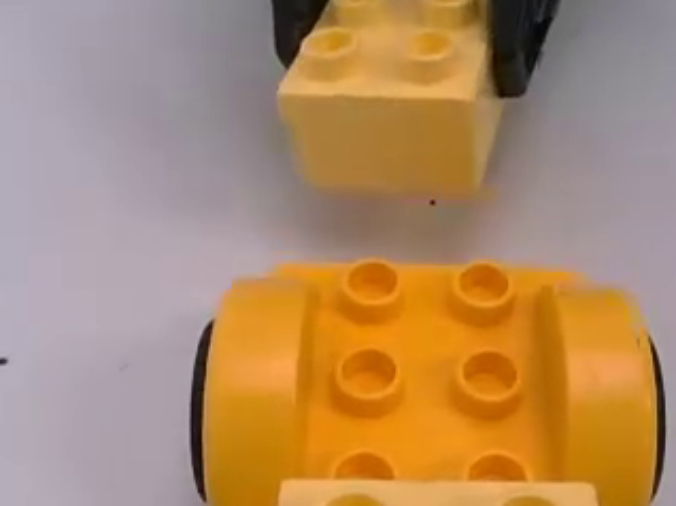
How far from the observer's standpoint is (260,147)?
0.593 feet

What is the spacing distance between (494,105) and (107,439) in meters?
0.086

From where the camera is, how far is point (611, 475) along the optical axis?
0.322ft

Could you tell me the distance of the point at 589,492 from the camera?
0.258 ft

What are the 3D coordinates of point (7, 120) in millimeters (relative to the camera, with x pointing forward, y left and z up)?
(193, 72, 29)

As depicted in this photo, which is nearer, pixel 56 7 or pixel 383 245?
pixel 383 245

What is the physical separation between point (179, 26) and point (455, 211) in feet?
0.308

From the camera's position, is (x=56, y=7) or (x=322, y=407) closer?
(x=322, y=407)

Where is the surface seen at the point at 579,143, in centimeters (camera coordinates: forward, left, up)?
(17.6, -5.2, 2.3)

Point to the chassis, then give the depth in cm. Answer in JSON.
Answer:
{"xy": [424, 379], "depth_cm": 11.2}

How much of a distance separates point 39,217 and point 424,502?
0.116 meters

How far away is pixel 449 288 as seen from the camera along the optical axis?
12.2 cm

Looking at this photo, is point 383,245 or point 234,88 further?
point 234,88

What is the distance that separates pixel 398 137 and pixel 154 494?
0.226 ft

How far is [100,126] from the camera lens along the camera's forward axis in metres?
0.189

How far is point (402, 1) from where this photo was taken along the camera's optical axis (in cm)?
15.6

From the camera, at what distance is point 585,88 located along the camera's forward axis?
0.190 m

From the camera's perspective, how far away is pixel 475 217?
16.2 centimetres
